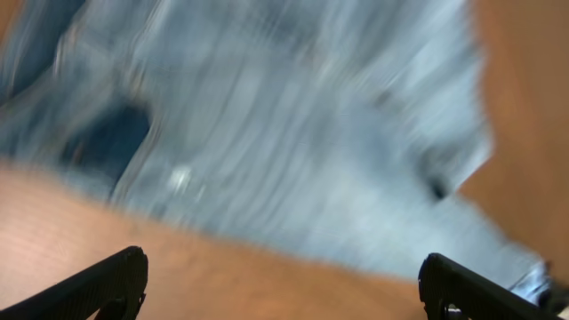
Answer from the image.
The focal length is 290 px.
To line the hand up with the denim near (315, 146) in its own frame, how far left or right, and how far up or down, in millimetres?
right 35, then down 64
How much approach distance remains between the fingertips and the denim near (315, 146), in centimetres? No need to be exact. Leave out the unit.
25
